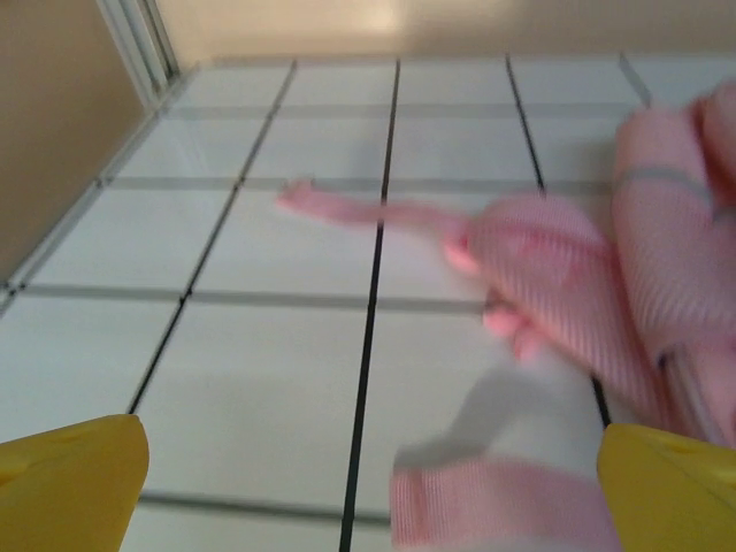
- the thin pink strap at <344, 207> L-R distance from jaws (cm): left: 1.6
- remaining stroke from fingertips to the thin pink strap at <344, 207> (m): 0.205
